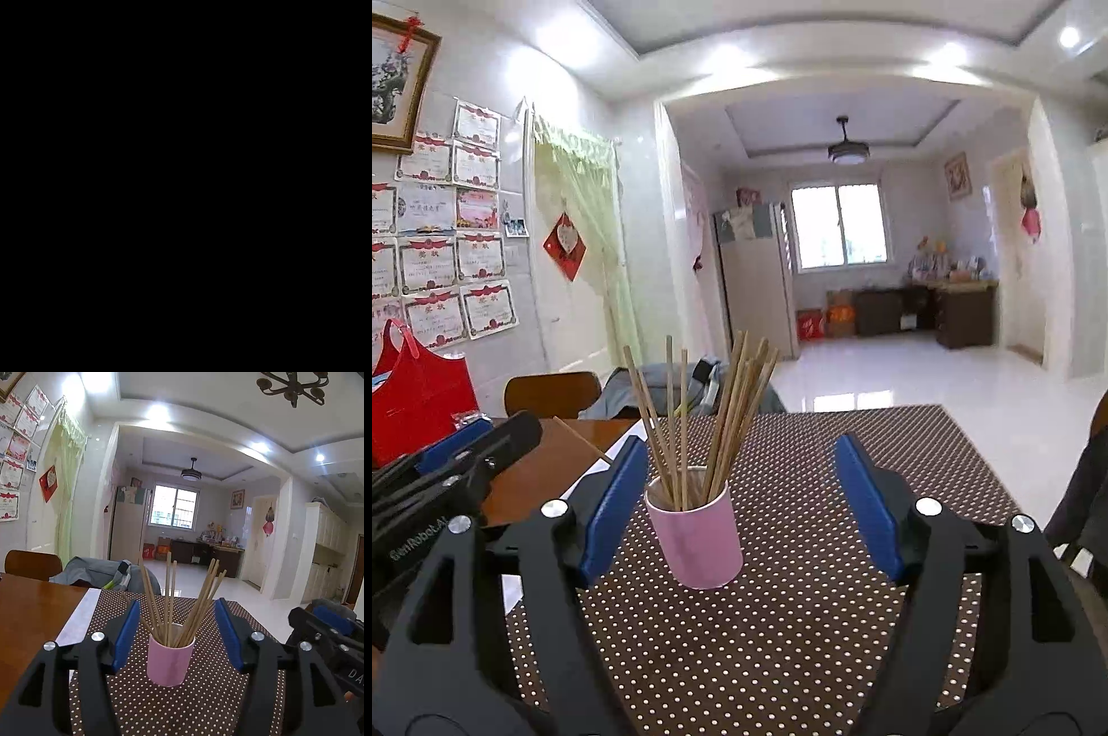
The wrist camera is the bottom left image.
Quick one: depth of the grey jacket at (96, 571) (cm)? 71.4 centimeters, roughly.
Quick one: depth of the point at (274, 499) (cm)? 298.9 centimeters, roughly.
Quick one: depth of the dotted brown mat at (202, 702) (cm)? 22.5 centimeters, roughly.
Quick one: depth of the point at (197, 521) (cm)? 483.7 centimeters, roughly.
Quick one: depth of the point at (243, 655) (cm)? 6.6 centimeters, roughly.
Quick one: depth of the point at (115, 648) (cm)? 6.7 centimeters, roughly.
